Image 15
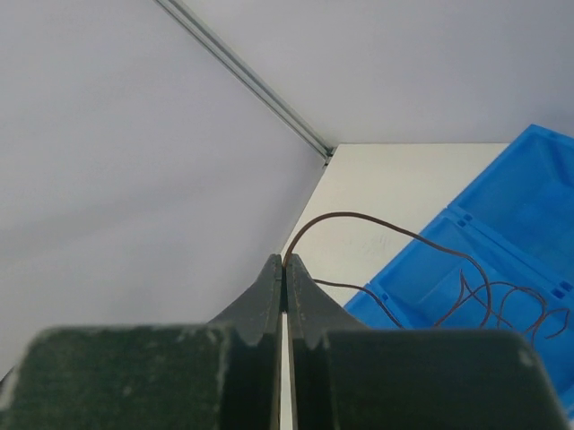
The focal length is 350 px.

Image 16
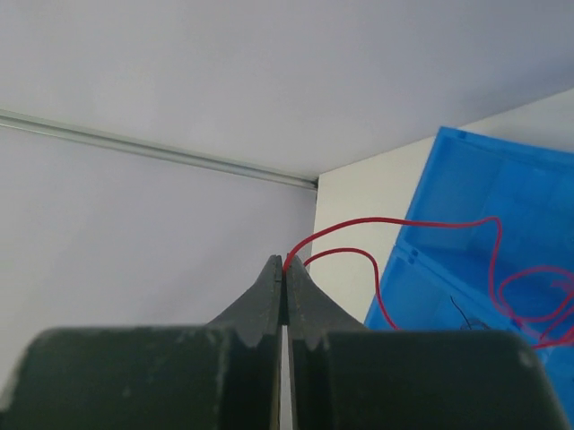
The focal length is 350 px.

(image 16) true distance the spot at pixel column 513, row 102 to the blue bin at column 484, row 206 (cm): 13.1
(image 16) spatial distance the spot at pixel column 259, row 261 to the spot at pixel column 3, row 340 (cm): 54.2
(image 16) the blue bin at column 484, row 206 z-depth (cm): 44.9
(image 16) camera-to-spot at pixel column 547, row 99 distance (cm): 40.4
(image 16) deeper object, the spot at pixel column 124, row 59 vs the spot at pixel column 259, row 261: spot at pixel column 259, row 261
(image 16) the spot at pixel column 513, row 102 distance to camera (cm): 42.4
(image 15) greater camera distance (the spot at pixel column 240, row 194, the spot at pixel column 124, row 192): spot at pixel column 240, row 194
